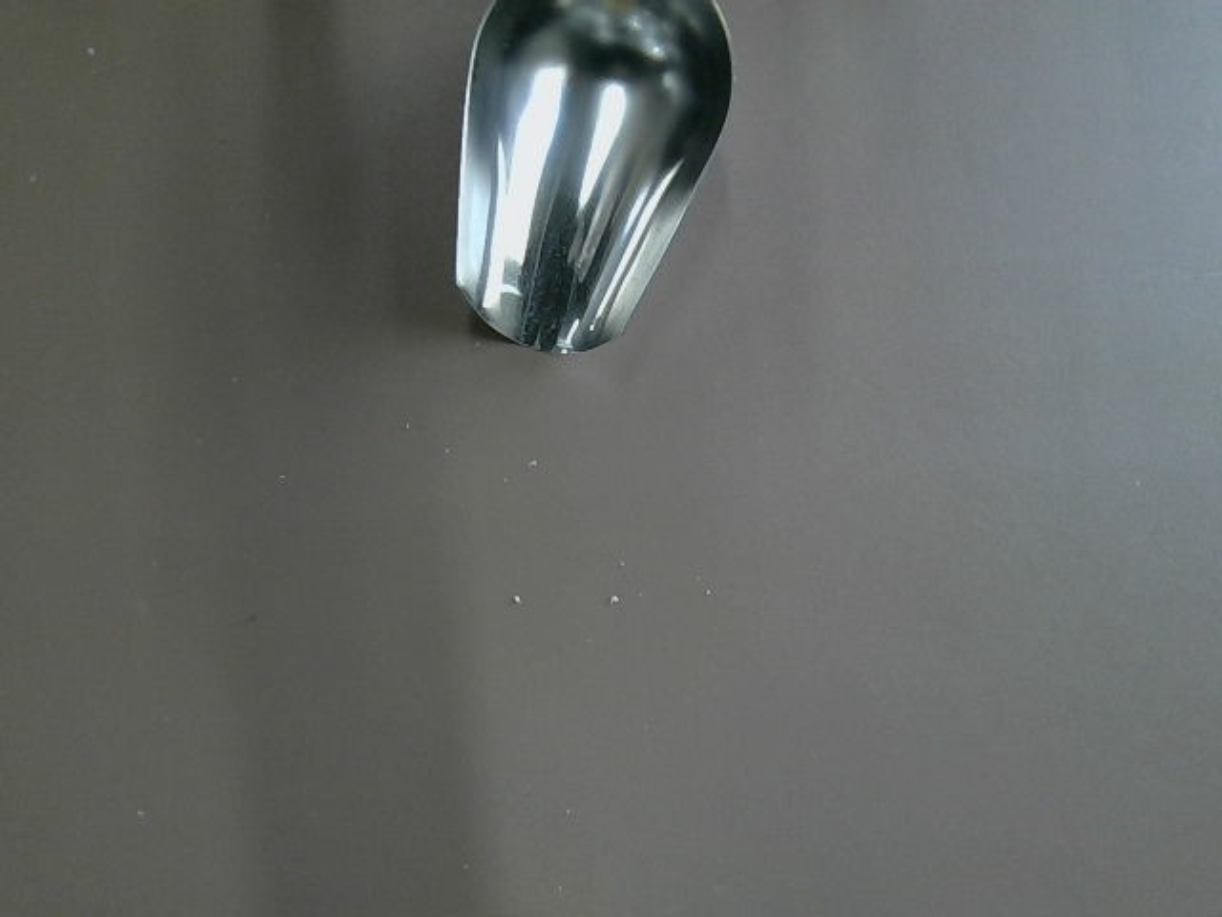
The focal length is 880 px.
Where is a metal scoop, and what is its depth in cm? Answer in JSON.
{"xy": [596, 96], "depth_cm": 33.8}
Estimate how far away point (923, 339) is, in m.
0.365
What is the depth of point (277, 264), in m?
0.359
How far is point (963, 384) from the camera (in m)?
0.365
